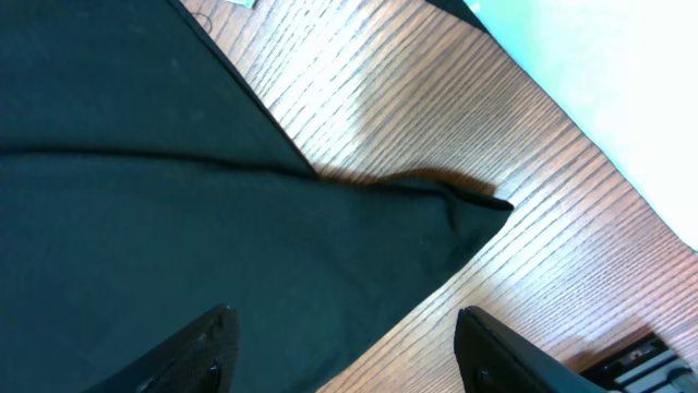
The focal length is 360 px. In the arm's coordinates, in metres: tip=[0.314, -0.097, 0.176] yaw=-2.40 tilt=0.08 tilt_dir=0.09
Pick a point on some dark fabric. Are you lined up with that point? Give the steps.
Dark fabric: at (172, 216)
Going straight down, the gripper lands at: (362, 150)
Gap right in the picture ≈ -0.161 m
Gap up in the picture ≈ -0.062 m
Picture right, in the arm's axes = (cos(yaw), sin(yaw)) = (cos(-2.40), sin(-2.40)) = (-0.737, -0.675)
Picture up, in the arm's axes = (-sin(yaw), cos(yaw)) = (0.675, -0.737)
Move = gap right * picture right + gap up * picture up = -0.161 * (-0.737, -0.675) + (-0.062) * (0.675, -0.737) = (0.077, 0.154) m
New position = tip + move = (0.314, -0.097) + (0.077, 0.154) = (0.391, 0.057) m
Distance to move = sqrt(0.077^2 + 0.154^2) = 0.172 m
Lined up (within 0.02 m)? 0.172 >= 0.02, so no
